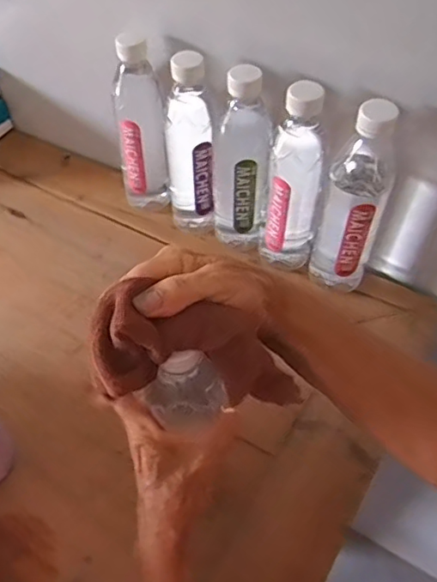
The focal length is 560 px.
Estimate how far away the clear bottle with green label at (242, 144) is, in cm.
60.0
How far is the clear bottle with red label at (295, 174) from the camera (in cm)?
57.8
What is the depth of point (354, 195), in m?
0.53
